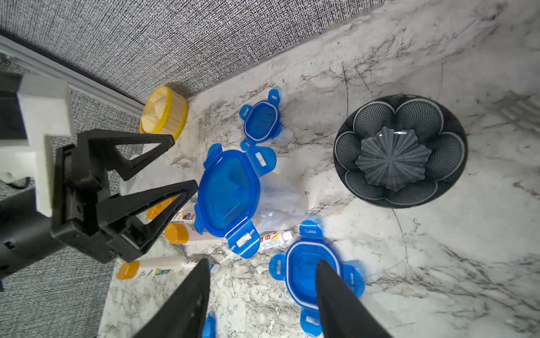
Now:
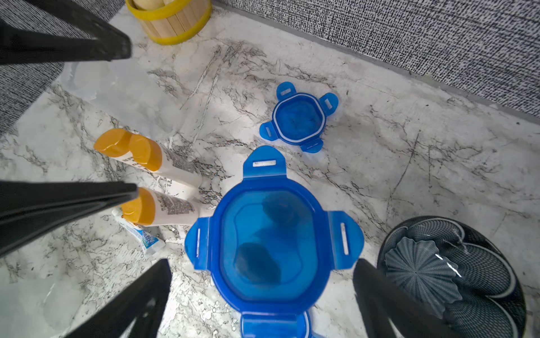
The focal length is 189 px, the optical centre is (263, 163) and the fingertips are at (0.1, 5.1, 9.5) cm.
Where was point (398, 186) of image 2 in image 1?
[348, 110]
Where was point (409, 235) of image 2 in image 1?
[363, 136]
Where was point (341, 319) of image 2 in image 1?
[360, 237]
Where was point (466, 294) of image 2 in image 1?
[431, 145]
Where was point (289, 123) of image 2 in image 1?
[258, 129]
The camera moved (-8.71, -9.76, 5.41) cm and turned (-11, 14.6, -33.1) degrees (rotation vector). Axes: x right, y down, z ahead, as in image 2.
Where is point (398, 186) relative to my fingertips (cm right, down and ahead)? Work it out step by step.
Match in image 1: (348, 110)
Lens distortion: small
With the camera's turn undone = (348, 110) rotated by (11, -14.6, 33.1) degrees = (324, 118)
Parallax in x = 324 - 398 = -74 px
Pixels from centre = 324 - 263 = 61 px
Depth = (focal length * move right - pixels from centre * move ahead) / parallax = (189 * (-8.71) - 61 * 5.41) / (-74) = (-1646.19 - 330.01) / (-74) = -1976.2 / (-74) = 26.7 cm
Right of the camera: about 19.1 cm
Down from the camera: about 3.0 cm
Offset = (right, down, depth) - fingertips = (19.1, 3.0, 26.7) - (0.1, 5.1, 9.5) = (19.0, -2.1, 17.2) cm
If I closed now, would that point be between the fingertips? no
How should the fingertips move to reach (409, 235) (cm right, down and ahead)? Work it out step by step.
Match in image 1: (363, 136)
Lens distortion: small
With the camera's turn undone = (363, 136) rotated by (11, -14.6, 33.1) degrees = (319, 146)
Parallax in x = 319 - 409 = -90 px
Pixels from centre = 319 - 263 = 56 px
Depth = (focal length * move right - pixels from centre * move ahead) / parallax = (189 * (-8.71) - 56 * 5.41) / (-90) = (-1646.19 - 302.96) / (-90) = -1949.15 / (-90) = 21.7 cm
Right of the camera: about 16.8 cm
Down from the camera: about 7.7 cm
Offset = (right, down, depth) - fingertips = (16.8, 7.7, 21.7) - (0.1, 5.1, 9.5) = (16.7, 2.6, 12.2) cm
If I closed now, would that point be between the fingertips? no
